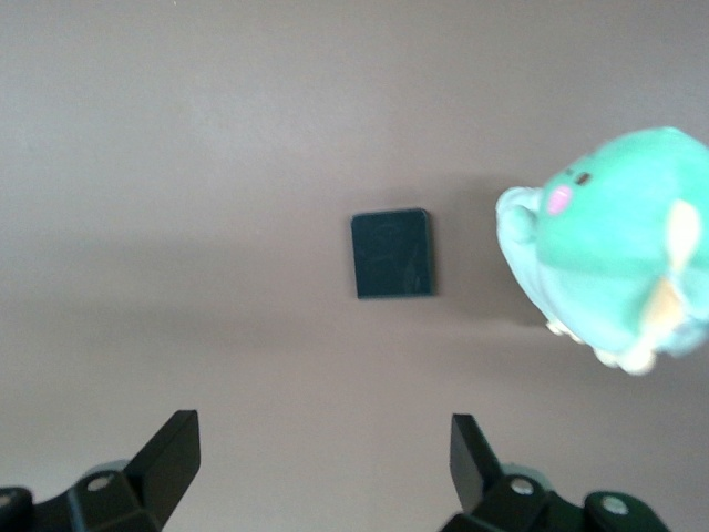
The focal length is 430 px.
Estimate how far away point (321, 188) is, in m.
0.416
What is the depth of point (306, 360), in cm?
45.5
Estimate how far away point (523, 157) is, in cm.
37.5
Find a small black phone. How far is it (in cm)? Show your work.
Location: (393, 253)
Edges: (390, 211), (397, 297)
Apparent span = sqrt((397 - 390)**2 + (297 - 211)**2) = 86 px
Real span ~ 8.2 cm
Depth = focal length * real span / apparent span = 430 * 8.2 / 86 = 41.0 cm
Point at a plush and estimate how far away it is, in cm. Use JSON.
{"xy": [609, 255], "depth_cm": 21.7}
